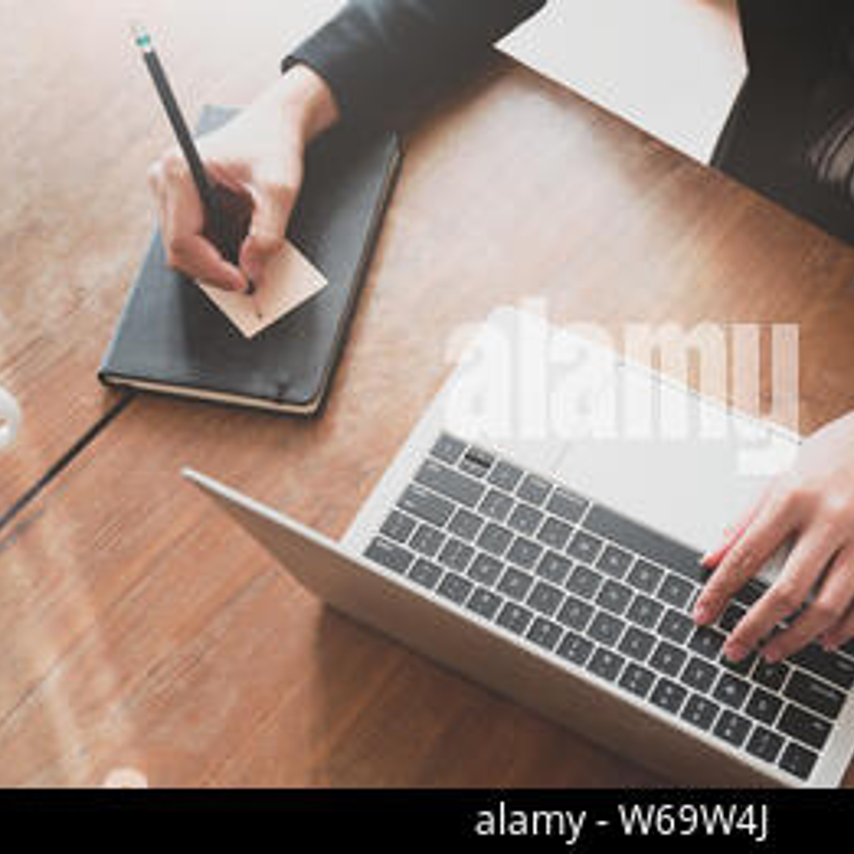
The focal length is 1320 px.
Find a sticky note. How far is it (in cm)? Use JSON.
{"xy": [269, 292], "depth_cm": 72.4}
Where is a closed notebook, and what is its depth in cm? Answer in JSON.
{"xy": [296, 338], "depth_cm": 71.6}
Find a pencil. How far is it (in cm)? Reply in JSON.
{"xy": [191, 155], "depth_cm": 68.9}
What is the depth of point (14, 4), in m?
0.823
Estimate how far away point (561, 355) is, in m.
0.715
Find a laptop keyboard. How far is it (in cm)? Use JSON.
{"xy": [610, 600], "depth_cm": 65.1}
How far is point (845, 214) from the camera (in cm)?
88.1
